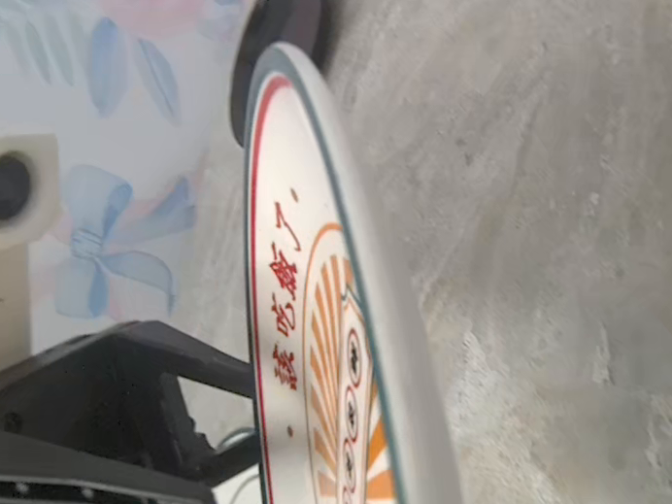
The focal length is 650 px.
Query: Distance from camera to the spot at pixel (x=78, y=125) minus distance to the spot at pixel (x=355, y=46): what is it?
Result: ~0.222 m
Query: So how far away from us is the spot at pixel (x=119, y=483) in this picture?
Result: ~0.173 m
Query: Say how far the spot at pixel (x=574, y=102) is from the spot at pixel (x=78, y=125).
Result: ~0.545 m
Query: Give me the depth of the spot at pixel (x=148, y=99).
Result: ~0.736 m
